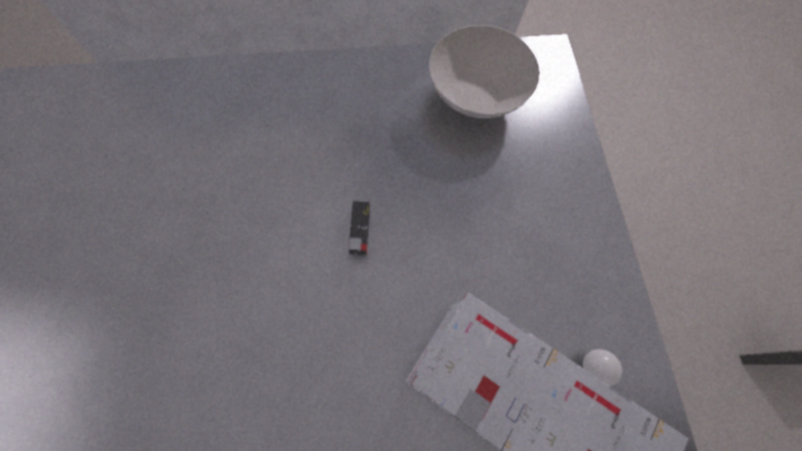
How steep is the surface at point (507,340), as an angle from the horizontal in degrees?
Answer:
About 0°
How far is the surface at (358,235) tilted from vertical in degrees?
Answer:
About 90°
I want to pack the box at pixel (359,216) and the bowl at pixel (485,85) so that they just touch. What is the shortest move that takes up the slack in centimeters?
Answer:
About 18 centimetres
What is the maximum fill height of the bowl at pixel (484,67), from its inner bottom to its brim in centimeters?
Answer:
About 6 centimetres
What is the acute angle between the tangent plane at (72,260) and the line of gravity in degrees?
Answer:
About 90°
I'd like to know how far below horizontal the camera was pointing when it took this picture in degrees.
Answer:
About 71°
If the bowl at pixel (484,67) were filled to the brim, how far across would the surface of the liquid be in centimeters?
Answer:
About 15 centimetres
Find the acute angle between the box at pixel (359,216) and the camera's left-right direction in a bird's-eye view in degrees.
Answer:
About 88°
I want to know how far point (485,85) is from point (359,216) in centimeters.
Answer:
About 30 centimetres
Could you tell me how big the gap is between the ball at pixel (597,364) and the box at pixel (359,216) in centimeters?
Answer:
About 29 centimetres
